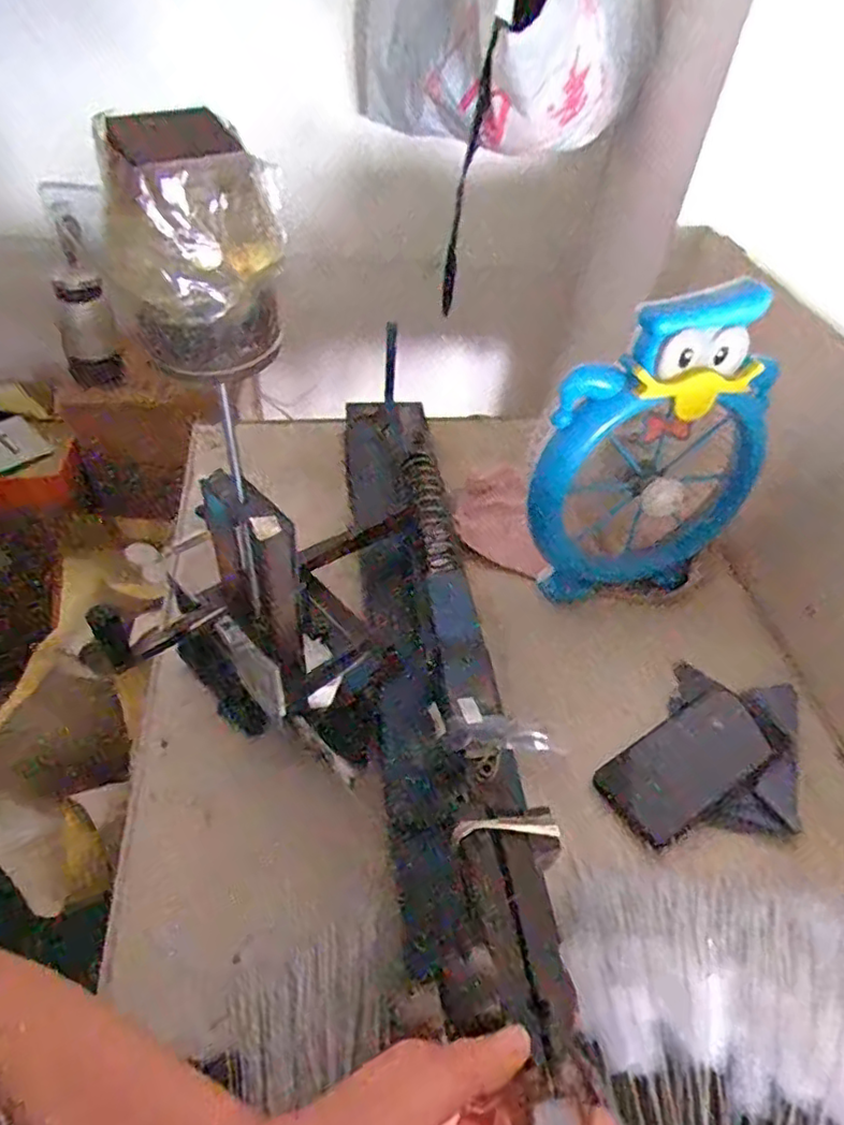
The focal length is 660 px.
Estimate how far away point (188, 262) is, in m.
0.230
